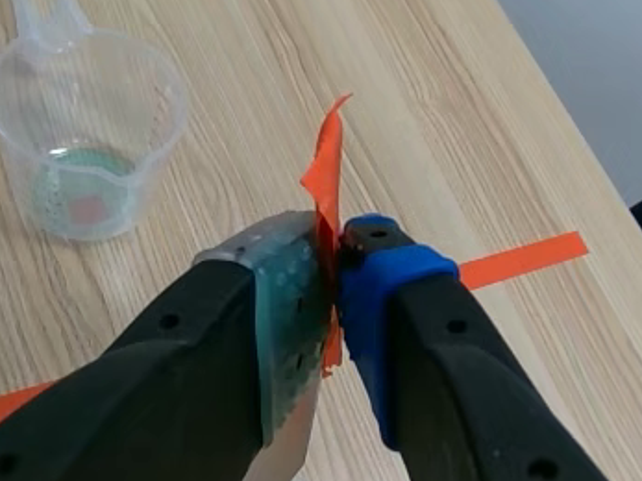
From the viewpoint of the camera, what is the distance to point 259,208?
461mm

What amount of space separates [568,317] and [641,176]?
826 millimetres

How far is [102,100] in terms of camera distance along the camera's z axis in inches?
18.39

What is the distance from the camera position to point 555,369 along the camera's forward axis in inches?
18.14

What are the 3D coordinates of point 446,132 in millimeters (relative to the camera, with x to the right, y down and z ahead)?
(95, -81, 538)

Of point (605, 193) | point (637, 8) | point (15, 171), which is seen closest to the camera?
point (15, 171)

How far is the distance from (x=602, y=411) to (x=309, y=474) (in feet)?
0.66

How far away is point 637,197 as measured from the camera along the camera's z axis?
1236mm

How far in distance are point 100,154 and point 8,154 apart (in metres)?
0.10

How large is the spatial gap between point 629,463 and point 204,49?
0.40 meters

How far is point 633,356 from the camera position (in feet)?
1.58

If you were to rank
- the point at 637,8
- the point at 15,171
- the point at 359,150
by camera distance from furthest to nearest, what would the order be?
the point at 637,8 > the point at 359,150 > the point at 15,171

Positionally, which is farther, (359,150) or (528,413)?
(359,150)

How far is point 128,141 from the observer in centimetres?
45.1

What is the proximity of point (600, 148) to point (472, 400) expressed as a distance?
1.20 metres

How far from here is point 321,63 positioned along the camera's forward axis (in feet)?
1.76

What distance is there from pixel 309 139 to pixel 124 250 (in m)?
0.15

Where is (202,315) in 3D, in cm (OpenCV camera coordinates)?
(-1.4, 0.9, 9.2)

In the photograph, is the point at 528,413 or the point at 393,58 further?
the point at 393,58

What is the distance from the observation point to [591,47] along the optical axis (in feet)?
3.33

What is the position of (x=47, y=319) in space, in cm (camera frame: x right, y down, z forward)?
(-14.1, 4.1, 39.4)

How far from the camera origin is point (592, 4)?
957 mm
